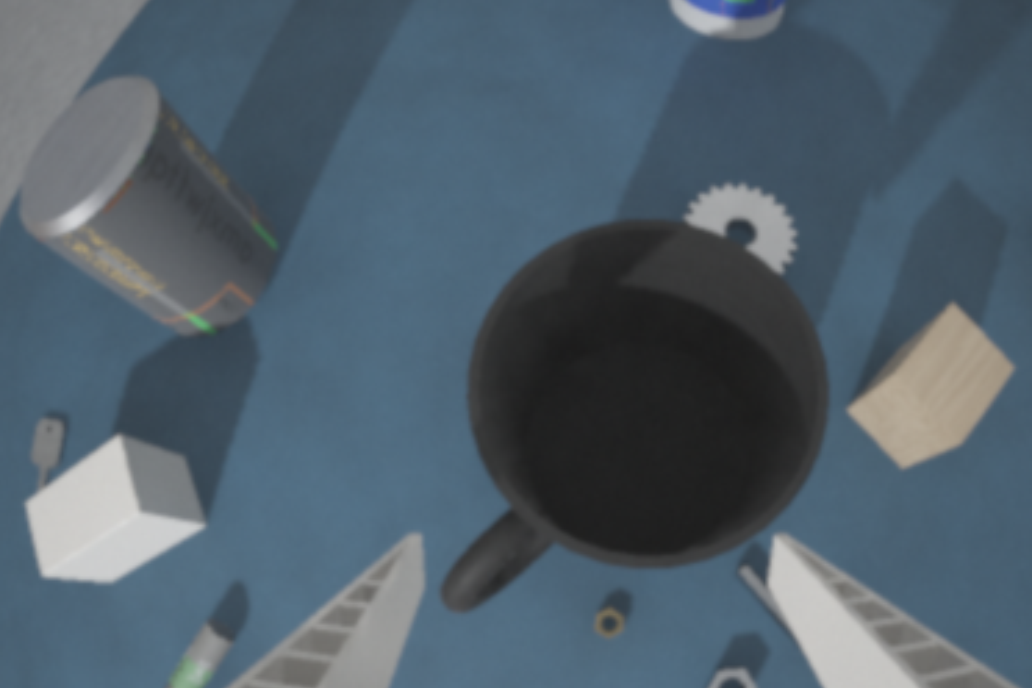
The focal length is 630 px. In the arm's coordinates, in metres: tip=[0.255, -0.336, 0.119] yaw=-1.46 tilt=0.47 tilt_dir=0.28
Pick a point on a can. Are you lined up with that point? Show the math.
Can: at (148, 209)
Spot straight below the gripper: (605, 566)
Offset right in the image ≈ -0.160 m
Offset up in the image ≈ 0.110 m
Image right, in the arm's axes = (cos(yaw), sin(yaw)) = (cos(-1.46), sin(-1.46)) = (0.111, -0.994)
Image up, in the arm's axes = (-sin(yaw), cos(yaw)) = (0.994, 0.111)
Move = offset right × image right + offset up × image up = -0.160 × (0.111, -0.994) + 0.110 × (0.994, 0.111) = (0.092, 0.171) m
New position = tip + move = (0.255, -0.336) + (0.092, 0.171) = (0.347, -0.165) m
Length of the move = √(0.092² + 0.171²) = 0.194 m
Lined up (within 0.02 m)? 0.194 ≥ 0.02, so no
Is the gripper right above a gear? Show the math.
Gear: at (750, 220)
Spot straight below the gripper: (605, 566)
Offset right in the image ≈ 0.063 m
Offset up in the image ≈ 0.139 m
Image right, in the arm's axes = (cos(yaw), sin(yaw)) = (cos(-1.46), sin(-1.46)) = (0.111, -0.994)
Image up, in the arm's axes = (-sin(yaw), cos(yaw)) = (0.994, 0.111)
Move = offset right × image right + offset up × image up = 0.063 × (0.111, -0.994) + 0.139 × (0.994, 0.111) = (0.145, -0.047) m
New position = tip + move = (0.255, -0.336) + (0.145, -0.047) = (0.400, -0.383) m
Length of the move = √(0.145² + (-0.047)²) = 0.152 m
Lined up (within 0.02 m)? 0.152 ≥ 0.02, so no
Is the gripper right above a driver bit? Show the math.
Driver bit: at (764, 597)
Spot straight below the gripper: (605, 566)
Offset right in the image ≈ 0.058 m
Offset up in the image ≈ -0.014 m
Image right, in the arm's axes = (cos(yaw), sin(yaw)) = (cos(-1.46), sin(-1.46)) = (0.111, -0.994)
Image up, in the arm's axes = (-sin(yaw), cos(yaw)) = (0.994, 0.111)
Move = offset right × image right + offset up × image up = 0.058 × (0.111, -0.994) + (-0.014) × (0.994, 0.111) = (-0.007, -0.059) m
New position = tip + move = (0.255, -0.336) + (-0.007, -0.059) = (0.248, -0.395) m
Length of the move = √((-0.007)² + (-0.059)²) = 0.059 m
Lined up (within 0.02 m)? 0.059 ≥ 0.02, so no
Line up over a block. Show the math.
Block: at (933, 389)
Spot straight below the gripper: (605, 566)
Offset right in the image ≈ 0.112 m
Offset up in the image ≈ 0.051 m
Image right, in the arm's axes = (cos(yaw), sin(yaw)) = (cos(-1.46), sin(-1.46)) = (0.111, -0.994)
Image up, in the arm's axes = (-sin(yaw), cos(yaw)) = (0.994, 0.111)
Move = offset right × image right + offset up × image up = 0.112 × (0.111, -0.994) + 0.051 × (0.994, 0.111) = (0.063, -0.106) m
New position = tip + move = (0.255, -0.336) + (0.063, -0.106) = (0.318, -0.442) m
Length of the move = √(0.063² + (-0.106)²) = 0.123 m
Already lined up (within 0.02 m)? 0.123 ≥ 0.02, so no
